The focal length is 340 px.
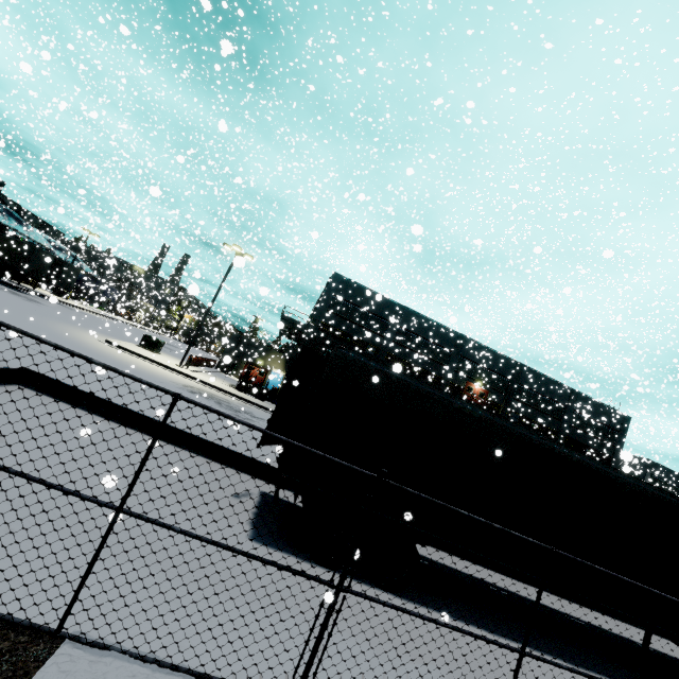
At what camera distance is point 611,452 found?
41469 mm

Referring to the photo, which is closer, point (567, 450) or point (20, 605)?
point (20, 605)

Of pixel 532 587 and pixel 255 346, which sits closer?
pixel 532 587

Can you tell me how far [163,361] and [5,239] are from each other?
22.2 metres

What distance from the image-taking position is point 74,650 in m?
2.62

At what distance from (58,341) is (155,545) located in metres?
15.7

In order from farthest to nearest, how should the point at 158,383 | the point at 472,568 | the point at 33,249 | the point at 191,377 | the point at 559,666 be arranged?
the point at 33,249
the point at 191,377
the point at 158,383
the point at 472,568
the point at 559,666

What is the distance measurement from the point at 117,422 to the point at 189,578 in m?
6.38

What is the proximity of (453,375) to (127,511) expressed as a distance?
127 feet

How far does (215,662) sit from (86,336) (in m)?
24.0

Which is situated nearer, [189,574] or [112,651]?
[112,651]

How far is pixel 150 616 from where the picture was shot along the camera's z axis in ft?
10.7

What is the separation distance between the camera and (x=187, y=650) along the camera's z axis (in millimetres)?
3094

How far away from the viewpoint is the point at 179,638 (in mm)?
3188

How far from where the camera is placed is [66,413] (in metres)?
8.38

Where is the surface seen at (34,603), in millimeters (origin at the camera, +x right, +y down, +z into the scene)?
(-2408, 2081, 2680)

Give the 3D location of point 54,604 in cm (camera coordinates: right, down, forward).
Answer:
(-251, 233, 299)

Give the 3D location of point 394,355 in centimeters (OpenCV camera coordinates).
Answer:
(548, 165, 3406)

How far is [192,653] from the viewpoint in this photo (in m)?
3.10

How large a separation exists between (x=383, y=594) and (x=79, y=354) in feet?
21.4

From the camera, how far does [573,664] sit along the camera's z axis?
6.88 metres

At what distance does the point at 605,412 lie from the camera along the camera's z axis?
137 feet

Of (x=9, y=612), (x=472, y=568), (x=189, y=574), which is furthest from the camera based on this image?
(x=472, y=568)
